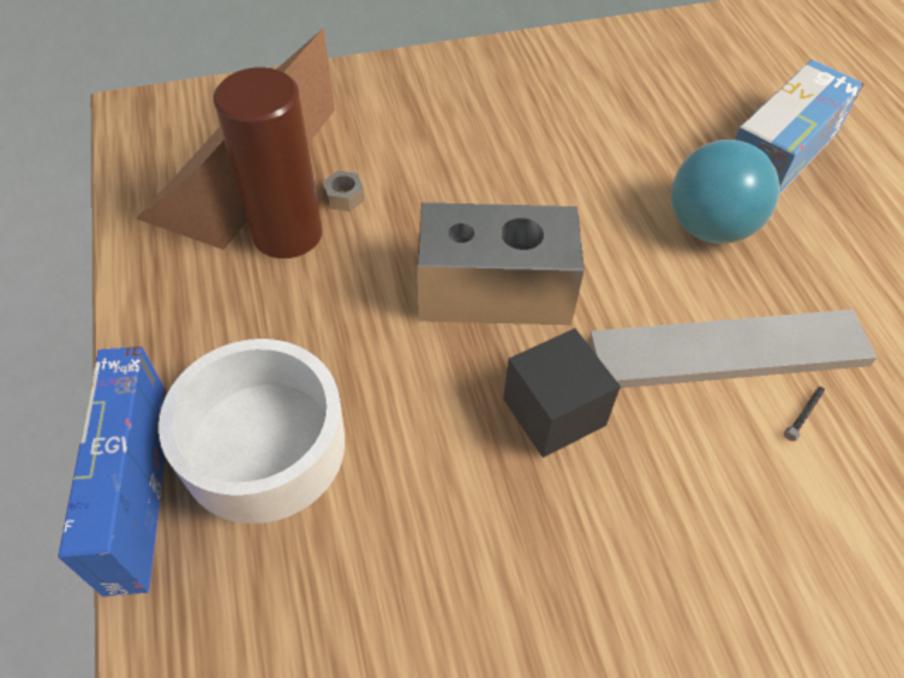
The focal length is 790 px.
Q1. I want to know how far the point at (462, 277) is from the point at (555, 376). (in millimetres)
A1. 53

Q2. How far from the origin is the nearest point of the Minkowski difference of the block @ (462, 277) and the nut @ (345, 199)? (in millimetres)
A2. 42

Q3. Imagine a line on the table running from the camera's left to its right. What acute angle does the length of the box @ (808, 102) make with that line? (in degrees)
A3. 48

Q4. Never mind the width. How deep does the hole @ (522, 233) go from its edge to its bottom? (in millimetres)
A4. 15

